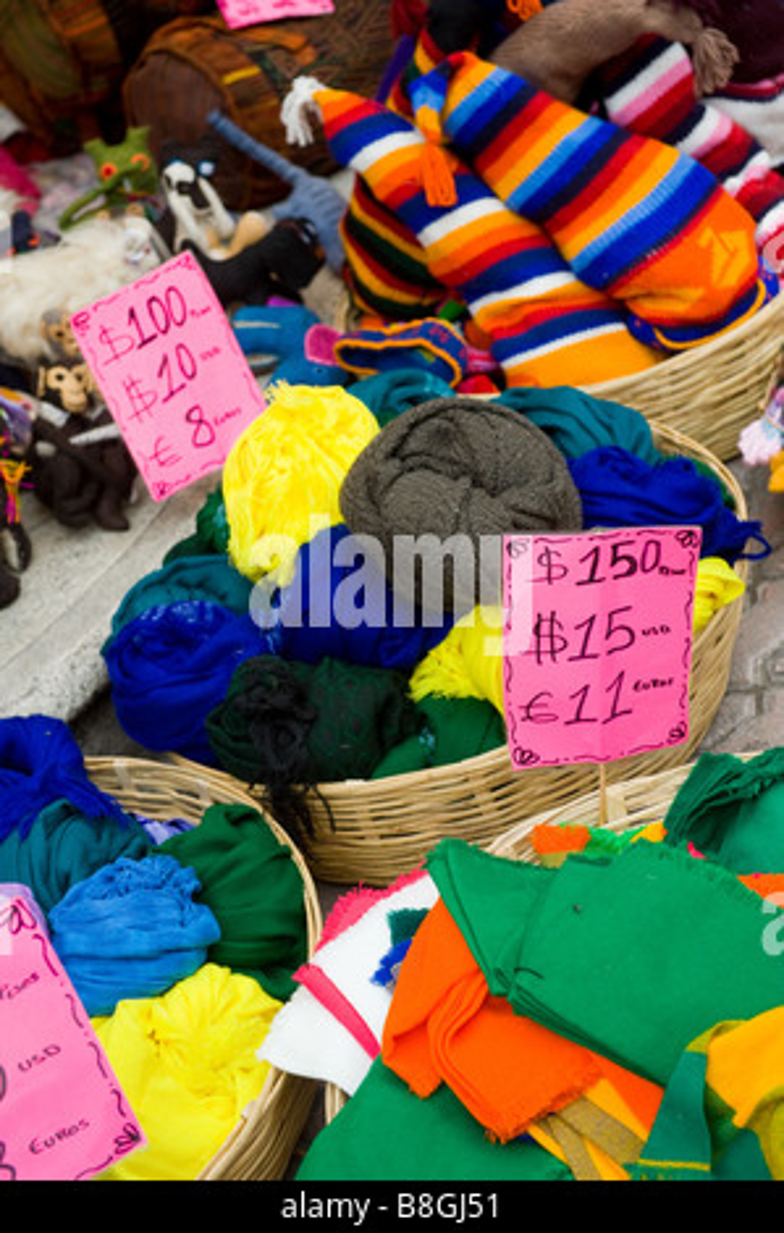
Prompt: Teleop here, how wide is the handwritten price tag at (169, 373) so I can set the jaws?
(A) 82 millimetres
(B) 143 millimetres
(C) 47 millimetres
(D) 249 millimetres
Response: (B)

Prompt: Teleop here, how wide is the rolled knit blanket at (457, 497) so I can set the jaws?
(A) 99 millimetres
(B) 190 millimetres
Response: (B)

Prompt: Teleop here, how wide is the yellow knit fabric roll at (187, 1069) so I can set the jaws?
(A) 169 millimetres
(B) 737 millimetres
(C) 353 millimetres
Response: (A)

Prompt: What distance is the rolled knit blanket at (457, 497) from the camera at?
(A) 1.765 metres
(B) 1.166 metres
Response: (A)

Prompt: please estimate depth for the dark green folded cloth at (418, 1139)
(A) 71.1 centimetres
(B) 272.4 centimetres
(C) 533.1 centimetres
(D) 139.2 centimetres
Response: (D)

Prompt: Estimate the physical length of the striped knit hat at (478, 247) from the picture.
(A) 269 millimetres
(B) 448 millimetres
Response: (B)

